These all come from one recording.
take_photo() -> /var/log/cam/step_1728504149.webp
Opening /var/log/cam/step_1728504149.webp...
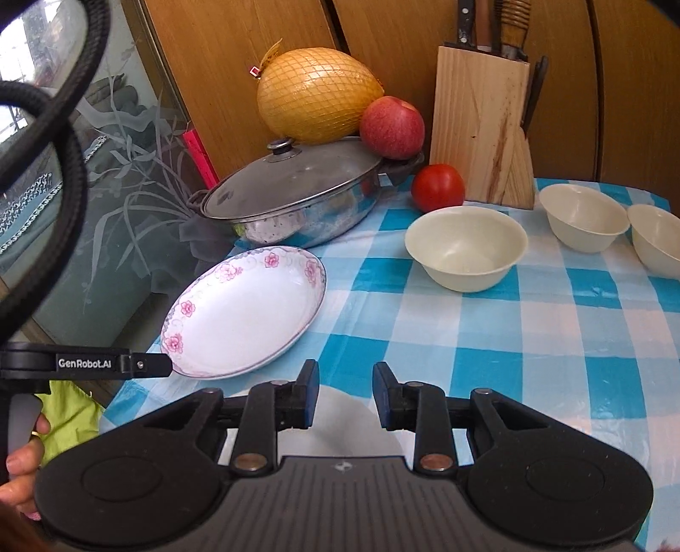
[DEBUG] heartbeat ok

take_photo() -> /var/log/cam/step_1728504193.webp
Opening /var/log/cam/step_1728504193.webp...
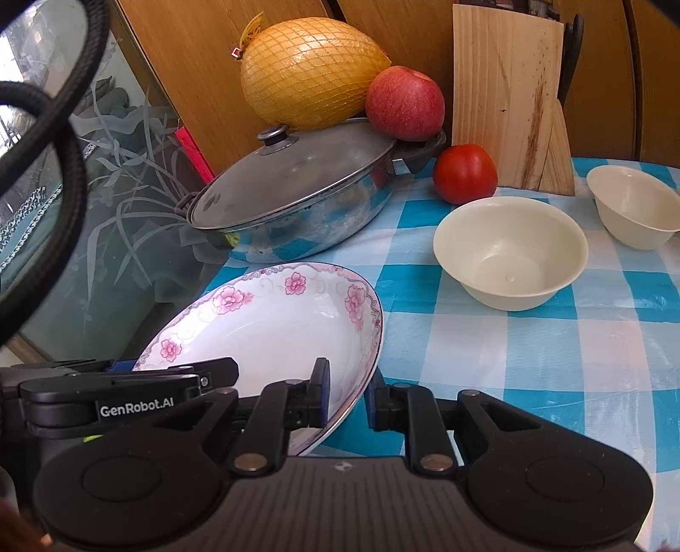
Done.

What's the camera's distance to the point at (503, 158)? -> 29.3 cm
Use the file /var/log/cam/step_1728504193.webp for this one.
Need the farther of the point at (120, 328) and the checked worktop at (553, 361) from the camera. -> the point at (120, 328)
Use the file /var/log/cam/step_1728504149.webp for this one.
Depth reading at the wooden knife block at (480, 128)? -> 32.3 cm
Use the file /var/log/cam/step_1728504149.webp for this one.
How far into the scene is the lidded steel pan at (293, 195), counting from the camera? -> 32.9 cm
